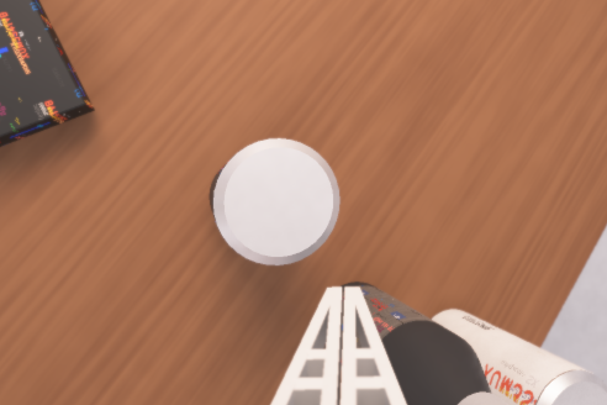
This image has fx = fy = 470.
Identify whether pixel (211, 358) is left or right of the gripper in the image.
left
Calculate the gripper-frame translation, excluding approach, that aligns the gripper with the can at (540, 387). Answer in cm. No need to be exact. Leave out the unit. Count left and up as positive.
(-10, -11)
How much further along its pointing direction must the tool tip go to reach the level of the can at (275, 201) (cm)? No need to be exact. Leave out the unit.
7
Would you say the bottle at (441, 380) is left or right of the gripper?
right
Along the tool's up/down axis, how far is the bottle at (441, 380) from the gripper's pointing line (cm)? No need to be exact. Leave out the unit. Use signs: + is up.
-8
